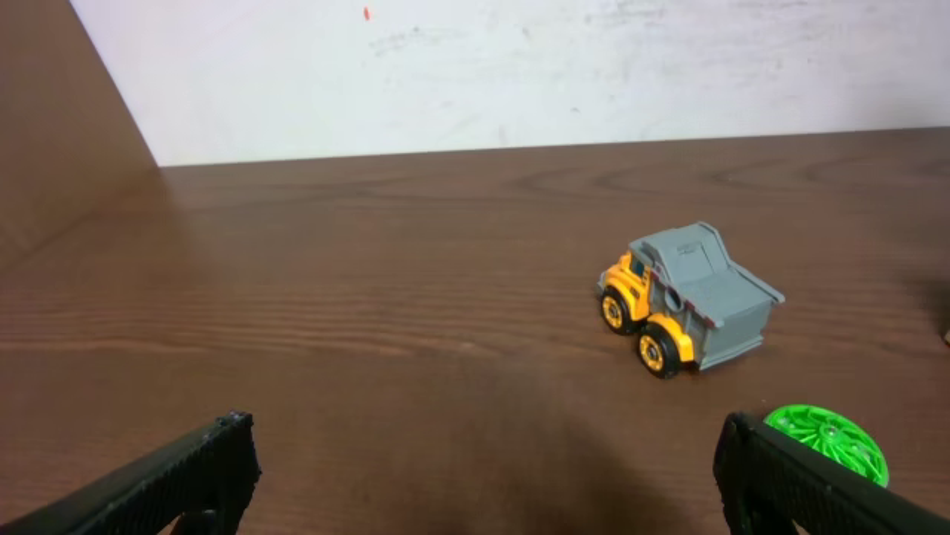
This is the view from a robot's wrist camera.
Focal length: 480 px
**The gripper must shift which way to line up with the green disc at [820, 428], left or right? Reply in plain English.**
To center on the green disc at [820, 428], the arm must translate right.

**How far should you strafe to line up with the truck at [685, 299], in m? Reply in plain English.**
The off-center distance of the truck at [685, 299] from the gripper centerline is 0.115 m right.

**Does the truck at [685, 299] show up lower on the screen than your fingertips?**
No.

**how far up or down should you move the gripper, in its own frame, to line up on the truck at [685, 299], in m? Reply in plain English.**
For the arm to point straight at the truck at [685, 299], its up/down shift in the gripper's frame is 0.060 m down.

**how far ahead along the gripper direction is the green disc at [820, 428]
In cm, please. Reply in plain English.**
The along-axis distance from the fingertips to the green disc at [820, 428] works out to 10.4 cm.

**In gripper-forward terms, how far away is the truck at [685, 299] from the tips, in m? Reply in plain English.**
The forward distance from the fingertips along the gripper's axis to the truck at [685, 299] is 0.161 m.

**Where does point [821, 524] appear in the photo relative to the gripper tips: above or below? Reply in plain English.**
Point [821, 524] appears below the gripper tips in the photo.

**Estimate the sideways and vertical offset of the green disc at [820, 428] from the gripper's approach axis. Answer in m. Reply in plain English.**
The alignment correction needed for the green disc at [820, 428] in the gripper frame is 0.167 m right and 0.100 m down.

